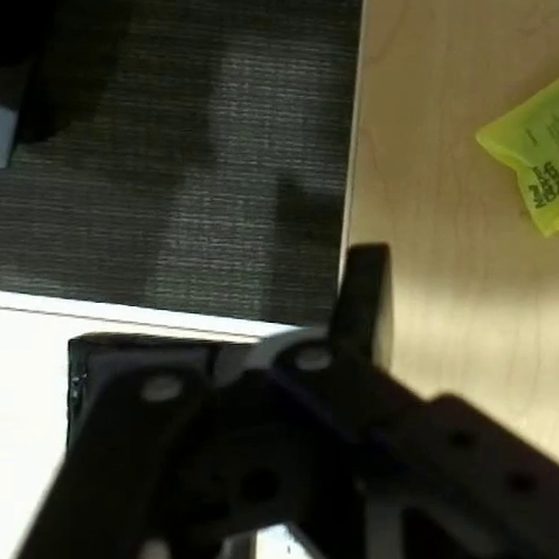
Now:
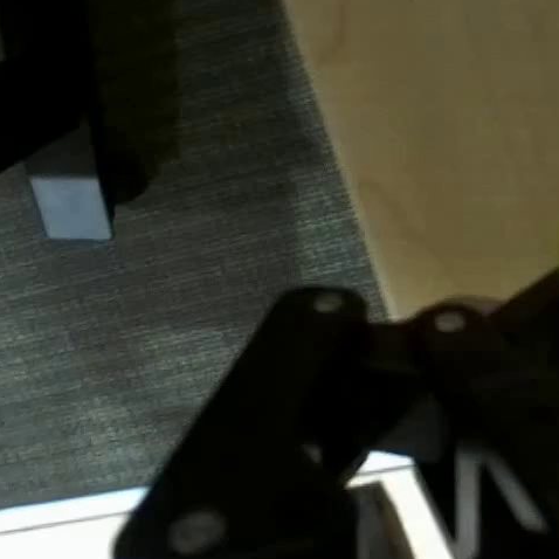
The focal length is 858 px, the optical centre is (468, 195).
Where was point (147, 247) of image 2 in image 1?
[27, 190]
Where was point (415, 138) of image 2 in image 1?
[397, 120]
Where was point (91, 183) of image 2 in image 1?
[10, 115]
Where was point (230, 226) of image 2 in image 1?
[112, 197]
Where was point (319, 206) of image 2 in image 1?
[198, 204]
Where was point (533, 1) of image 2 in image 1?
[478, 75]
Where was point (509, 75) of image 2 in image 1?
[454, 105]
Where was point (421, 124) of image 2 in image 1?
[402, 114]
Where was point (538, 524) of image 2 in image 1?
on the gripper
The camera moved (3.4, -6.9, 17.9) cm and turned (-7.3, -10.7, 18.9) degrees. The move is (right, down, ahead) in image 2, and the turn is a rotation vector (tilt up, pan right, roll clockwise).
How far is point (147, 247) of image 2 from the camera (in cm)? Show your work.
Same point in image 1: (27, 190)
Lens distortion: small
Corrected for the turn = (27, 190) rotated by (7.3, 10.7, -18.9) degrees = (215, 194)
Disparity in x = 215 - 147 = 68 px
Pixels from centre = 215 - 468 = -253 px
Depth = (focal length · move right - pixels from centre · move ahead) / disparity = (858 · 3.4 - (-253) · 17.9) / 68 = (2917.2 - (-4528.7)) / 68 = 7445.9 / 68 = 109.5 cm
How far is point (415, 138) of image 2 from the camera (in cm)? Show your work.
Same point in image 1: (397, 120)
Lens distortion: small
Corrected for the turn = (397, 120) rotated by (7.3, 10.7, -18.9) degrees = (516, 11)
Disparity in y = 11 - 138 = -127 px
Pixels from centre = 11 - 195 = -184 px
Depth = (focal length · move down - pixels from centre · move ahead) / disparity = (858 · (-6.9) - (-184) · 17.9) / (-127) = (-5920.2 - (-3293.6)) / (-127) = -2626.6 / (-127) = 20.7 cm
